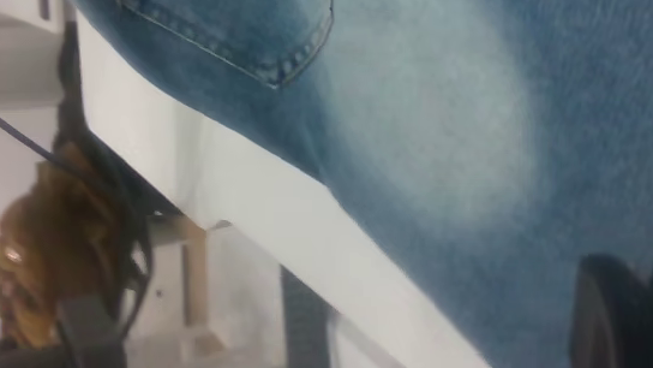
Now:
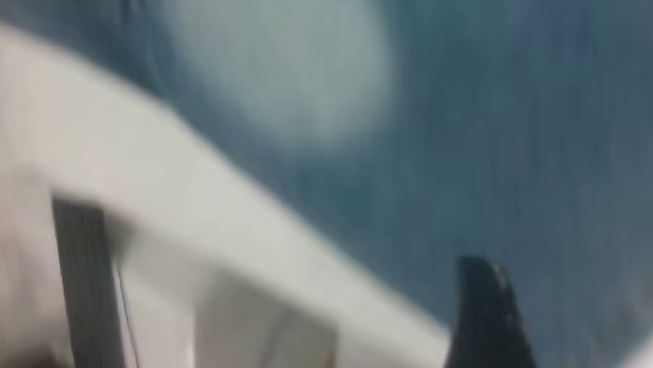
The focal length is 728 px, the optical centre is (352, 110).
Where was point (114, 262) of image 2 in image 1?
[329, 323]
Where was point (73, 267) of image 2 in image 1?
[297, 319]
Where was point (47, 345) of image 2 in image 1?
out of view
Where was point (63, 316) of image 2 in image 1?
[287, 367]
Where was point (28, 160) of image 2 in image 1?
[222, 213]
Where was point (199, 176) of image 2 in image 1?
[352, 239]
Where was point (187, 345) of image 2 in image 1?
out of view
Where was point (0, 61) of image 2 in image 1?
[205, 121]
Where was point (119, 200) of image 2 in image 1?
[287, 258]
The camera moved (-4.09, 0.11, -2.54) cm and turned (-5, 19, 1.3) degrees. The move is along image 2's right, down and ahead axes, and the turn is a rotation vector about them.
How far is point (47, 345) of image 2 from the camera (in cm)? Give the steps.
Match in image 1: out of view, so can't triangulate
Estimated depth ~ 138.3 cm
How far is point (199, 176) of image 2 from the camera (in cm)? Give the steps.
Match in image 1: (352, 239)
Lens distortion: small
Without the rotation = (352, 239) rotated by (5, -19, -1.3) degrees = (105, 182)
Disparity in x = 105 - 199 = -94 px
Pixels from centre = 105 - 352 = -247 px
Depth = (focal length * move right - pixels from centre * move ahead) / disparity = (728 * (-4.09) - (-247) * (-2.54)) / (-94) = (-2977.52 - 627.38) / (-94) = -3604.9 / (-94) = 38.4 cm
